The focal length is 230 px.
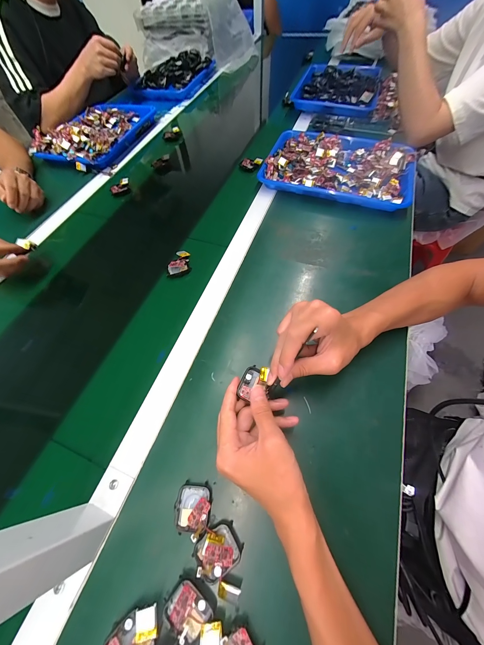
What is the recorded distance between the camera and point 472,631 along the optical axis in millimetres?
305

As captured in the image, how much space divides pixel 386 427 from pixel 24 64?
1.305 metres

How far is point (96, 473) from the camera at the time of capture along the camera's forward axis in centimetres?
29.5

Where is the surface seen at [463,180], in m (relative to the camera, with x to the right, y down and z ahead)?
(0.672, -0.433, 0.706)

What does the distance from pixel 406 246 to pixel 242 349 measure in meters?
0.371

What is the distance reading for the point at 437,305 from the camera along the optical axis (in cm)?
33.8

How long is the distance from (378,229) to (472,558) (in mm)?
510

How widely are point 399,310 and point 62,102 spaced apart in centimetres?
111.9

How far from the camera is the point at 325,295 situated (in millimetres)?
407

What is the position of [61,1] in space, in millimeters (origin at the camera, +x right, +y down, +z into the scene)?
(-613, -1092, 790)

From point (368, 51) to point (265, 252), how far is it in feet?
3.359

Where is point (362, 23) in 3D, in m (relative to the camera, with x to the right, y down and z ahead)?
(0.339, -0.841, 0.653)

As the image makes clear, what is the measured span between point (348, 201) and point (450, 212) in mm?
531

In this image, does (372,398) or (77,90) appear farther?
(77,90)

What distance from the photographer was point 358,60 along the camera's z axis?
0.899 metres

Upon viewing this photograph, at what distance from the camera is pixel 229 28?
3.043ft

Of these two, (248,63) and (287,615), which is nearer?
(287,615)

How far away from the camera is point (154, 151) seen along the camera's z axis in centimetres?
89.6

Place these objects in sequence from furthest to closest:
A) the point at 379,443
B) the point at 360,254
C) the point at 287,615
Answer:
the point at 360,254, the point at 379,443, the point at 287,615

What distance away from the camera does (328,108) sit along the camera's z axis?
68.8 cm

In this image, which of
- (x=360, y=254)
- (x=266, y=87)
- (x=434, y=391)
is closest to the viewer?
(x=360, y=254)

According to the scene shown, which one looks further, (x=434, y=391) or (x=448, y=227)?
(x=434, y=391)

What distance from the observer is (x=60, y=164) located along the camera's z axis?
654 millimetres
